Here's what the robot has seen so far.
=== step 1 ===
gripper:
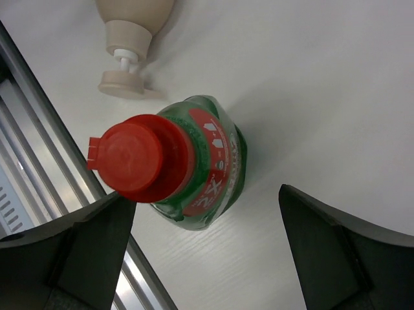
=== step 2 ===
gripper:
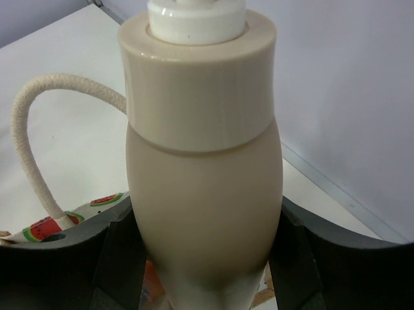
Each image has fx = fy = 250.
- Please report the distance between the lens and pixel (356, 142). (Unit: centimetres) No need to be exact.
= 30
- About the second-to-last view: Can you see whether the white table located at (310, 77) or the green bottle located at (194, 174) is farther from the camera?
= white table
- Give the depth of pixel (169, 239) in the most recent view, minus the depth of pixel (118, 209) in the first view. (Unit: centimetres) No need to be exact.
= -4
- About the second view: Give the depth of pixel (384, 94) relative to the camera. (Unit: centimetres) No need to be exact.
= 24
